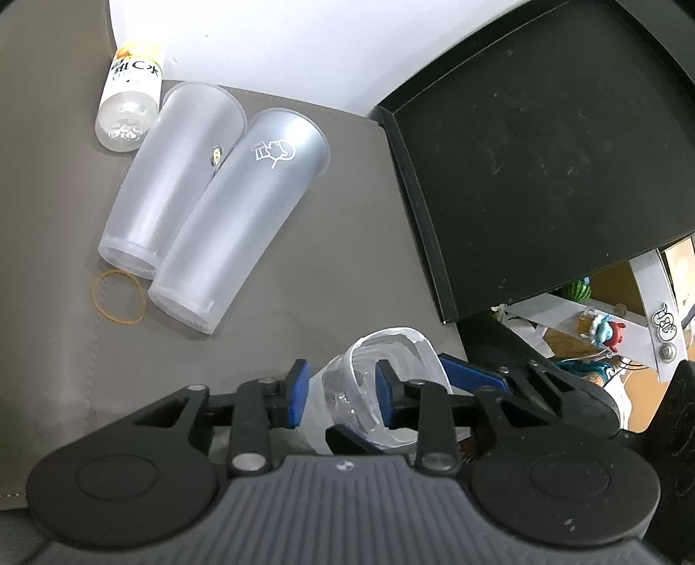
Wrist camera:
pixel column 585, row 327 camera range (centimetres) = 28.6
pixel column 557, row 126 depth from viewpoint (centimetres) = 28.7
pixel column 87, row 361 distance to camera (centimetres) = 17.5
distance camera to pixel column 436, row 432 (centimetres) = 7.2
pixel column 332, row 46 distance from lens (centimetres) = 33.9
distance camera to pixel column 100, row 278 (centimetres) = 19.9
